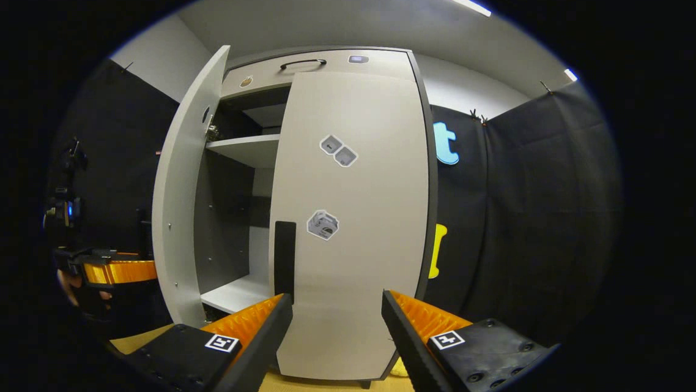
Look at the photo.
Report the point-to-point distance between the surface at (272, 136) and the surface at (284, 86). (in cm) Return JSON.
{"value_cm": 16.0}
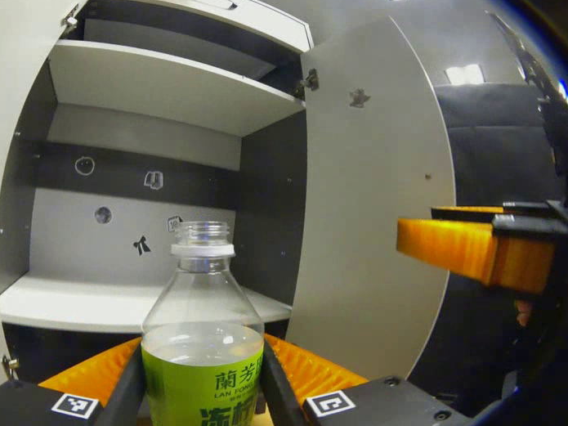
Report the point-to-point distance between the surface at (198, 372) and the surface at (47, 181). (in cm) Return JSON.
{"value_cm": 55.3}
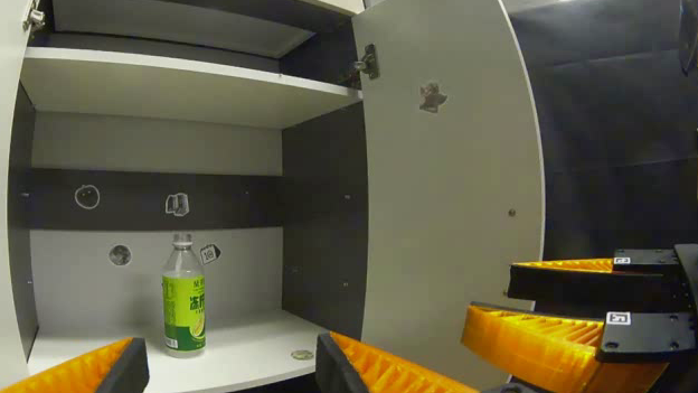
Report the point-to-point distance between the surface at (185, 243) and the surface at (20, 55). (in cm) Return JSON.
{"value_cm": 35.6}
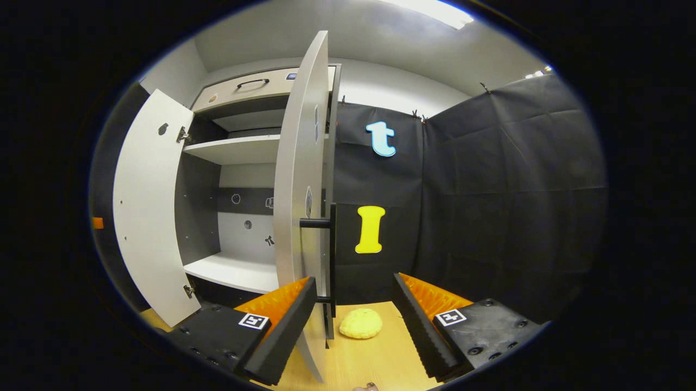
Report the point-to-point distance between the surface at (359, 84) and the surface at (377, 171). (in cm) Return JSON.
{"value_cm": 89.0}
